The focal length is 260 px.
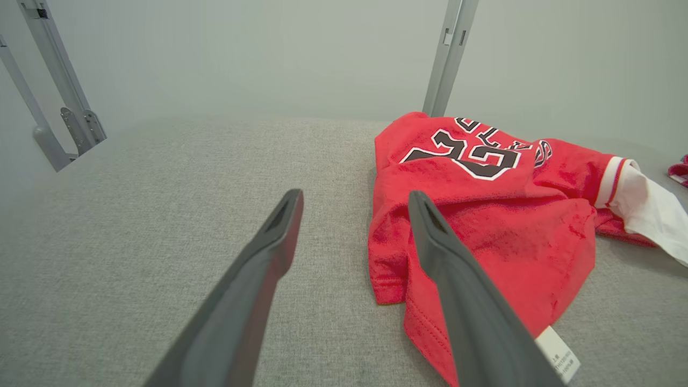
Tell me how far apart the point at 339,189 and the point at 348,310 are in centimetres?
13.0

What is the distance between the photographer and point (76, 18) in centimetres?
59.7

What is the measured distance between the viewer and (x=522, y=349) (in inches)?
2.05

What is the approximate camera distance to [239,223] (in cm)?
24.0

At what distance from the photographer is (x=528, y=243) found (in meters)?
0.203

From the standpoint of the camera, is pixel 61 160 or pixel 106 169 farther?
pixel 61 160

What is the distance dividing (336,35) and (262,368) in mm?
692

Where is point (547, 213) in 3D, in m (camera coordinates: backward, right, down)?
(-0.217, 0.173, 0.025)

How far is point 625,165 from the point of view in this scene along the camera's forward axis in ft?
0.790

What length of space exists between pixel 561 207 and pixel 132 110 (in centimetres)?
98.9

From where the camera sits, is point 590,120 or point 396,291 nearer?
point 396,291

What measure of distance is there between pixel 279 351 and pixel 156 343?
0.261 feet

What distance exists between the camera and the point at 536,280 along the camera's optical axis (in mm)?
196

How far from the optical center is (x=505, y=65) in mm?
704

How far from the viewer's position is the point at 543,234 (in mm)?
208

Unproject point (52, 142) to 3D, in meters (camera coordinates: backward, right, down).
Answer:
(-0.642, -0.754, -0.109)

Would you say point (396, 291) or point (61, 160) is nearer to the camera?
point (396, 291)
